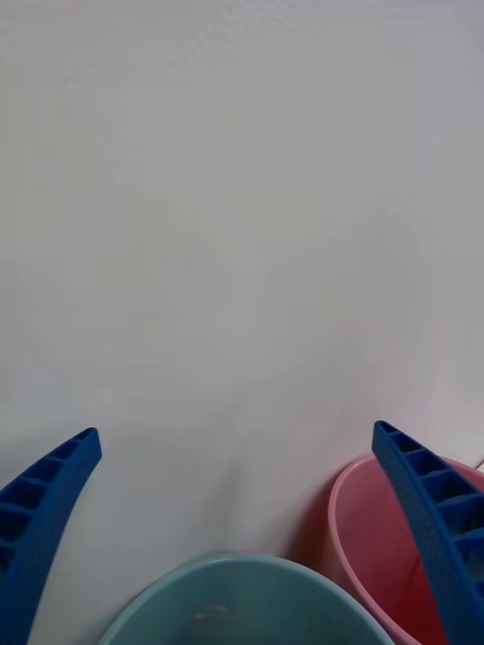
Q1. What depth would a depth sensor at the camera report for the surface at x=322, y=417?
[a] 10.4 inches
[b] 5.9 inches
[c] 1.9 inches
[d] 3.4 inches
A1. a

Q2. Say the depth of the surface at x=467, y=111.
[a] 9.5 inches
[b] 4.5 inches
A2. a

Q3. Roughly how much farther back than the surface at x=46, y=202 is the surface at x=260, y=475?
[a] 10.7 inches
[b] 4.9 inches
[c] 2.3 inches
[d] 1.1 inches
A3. b

